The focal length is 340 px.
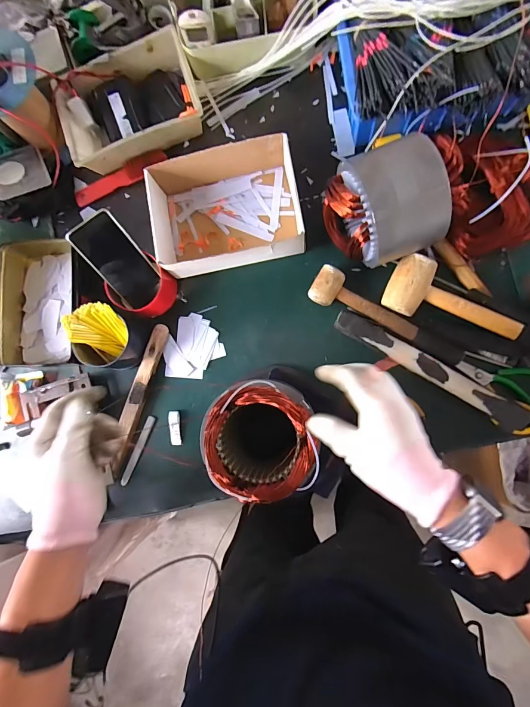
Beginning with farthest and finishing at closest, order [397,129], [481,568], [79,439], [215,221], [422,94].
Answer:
[215,221], [397,129], [422,94], [79,439], [481,568]

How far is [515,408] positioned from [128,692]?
187.2cm

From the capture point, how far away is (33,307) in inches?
25.55

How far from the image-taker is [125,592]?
0.348 m

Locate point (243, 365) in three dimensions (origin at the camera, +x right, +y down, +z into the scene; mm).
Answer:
(-39, 21, 618)

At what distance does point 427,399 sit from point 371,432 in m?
0.341

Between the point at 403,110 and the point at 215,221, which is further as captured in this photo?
the point at 215,221

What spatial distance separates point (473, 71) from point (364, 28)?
0.178 meters

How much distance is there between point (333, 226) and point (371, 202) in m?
0.123

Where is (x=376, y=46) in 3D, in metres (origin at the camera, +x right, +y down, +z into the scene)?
(0.168, -0.459, 0.515)

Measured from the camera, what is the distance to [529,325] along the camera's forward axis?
0.528 m

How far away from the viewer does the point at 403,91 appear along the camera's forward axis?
1.623 feet

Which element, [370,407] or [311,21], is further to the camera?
[311,21]

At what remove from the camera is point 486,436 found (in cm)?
56.8

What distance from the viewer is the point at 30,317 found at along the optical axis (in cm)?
64.4

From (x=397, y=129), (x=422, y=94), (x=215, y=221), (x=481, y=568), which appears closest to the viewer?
(x=481, y=568)

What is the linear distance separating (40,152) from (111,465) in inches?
24.58

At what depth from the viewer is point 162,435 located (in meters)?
0.616

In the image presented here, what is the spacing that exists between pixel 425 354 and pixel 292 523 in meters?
0.568

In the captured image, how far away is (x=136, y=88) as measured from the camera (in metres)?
0.627

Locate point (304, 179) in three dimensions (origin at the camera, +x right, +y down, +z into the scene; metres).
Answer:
(0.072, -0.316, 0.625)

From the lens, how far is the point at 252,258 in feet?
1.881

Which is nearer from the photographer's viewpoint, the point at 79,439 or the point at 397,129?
the point at 79,439
